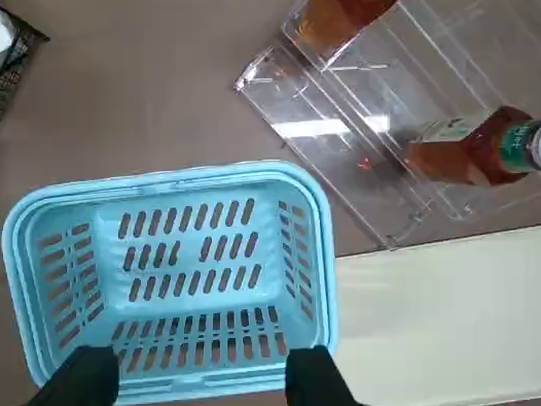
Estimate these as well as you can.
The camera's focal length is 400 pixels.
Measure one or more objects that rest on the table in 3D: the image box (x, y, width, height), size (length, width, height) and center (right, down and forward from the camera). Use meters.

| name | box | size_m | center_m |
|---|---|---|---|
| blue plastic basket | [2, 161, 335, 243] | [0.316, 0.231, 0.180] | [-0.104, 0.078, 0.468] |

